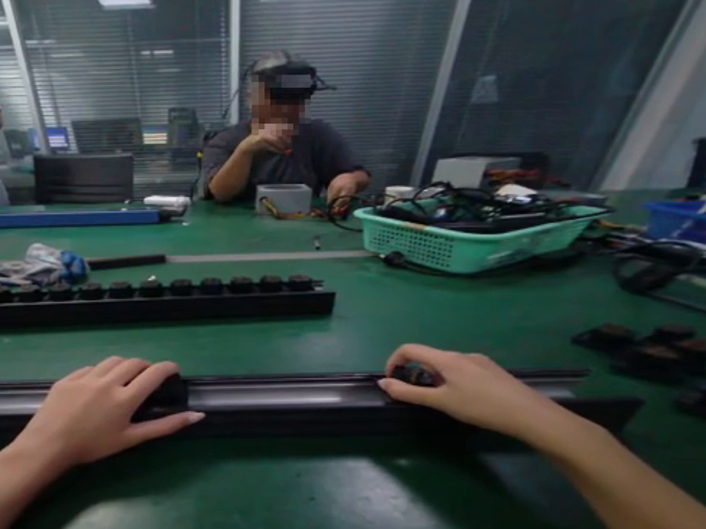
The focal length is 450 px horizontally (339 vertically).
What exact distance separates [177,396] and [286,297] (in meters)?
0.342

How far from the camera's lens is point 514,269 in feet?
3.213

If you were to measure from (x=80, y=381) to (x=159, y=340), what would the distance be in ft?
0.850

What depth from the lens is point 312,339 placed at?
59.9 cm

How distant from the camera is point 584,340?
0.645m

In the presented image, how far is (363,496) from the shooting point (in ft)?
1.019

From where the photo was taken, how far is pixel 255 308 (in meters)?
0.644

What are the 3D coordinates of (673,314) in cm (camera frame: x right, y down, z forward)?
(39.8, 10.0, 75.5)

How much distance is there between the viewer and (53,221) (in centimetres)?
114.9

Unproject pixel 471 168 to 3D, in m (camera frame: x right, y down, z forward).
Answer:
(0.287, -0.330, 1.508)

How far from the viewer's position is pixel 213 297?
0.618 metres

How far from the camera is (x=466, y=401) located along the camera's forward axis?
1.123ft

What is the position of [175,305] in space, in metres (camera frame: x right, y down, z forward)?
(-0.245, 0.068, 0.602)

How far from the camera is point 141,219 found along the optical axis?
1.210 metres
